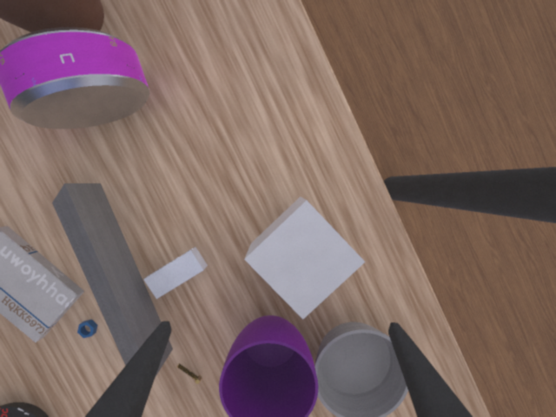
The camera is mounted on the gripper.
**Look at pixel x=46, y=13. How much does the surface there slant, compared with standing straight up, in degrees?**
about 4 deg

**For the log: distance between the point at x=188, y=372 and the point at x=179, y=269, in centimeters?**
about 9.4 cm

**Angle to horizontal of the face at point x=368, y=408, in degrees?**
about 77 deg

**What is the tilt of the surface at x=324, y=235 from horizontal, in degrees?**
about 0 deg

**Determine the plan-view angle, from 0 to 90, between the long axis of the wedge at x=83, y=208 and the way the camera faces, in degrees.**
about 19 deg

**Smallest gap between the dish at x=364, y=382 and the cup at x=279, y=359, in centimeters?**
about 0.5 cm

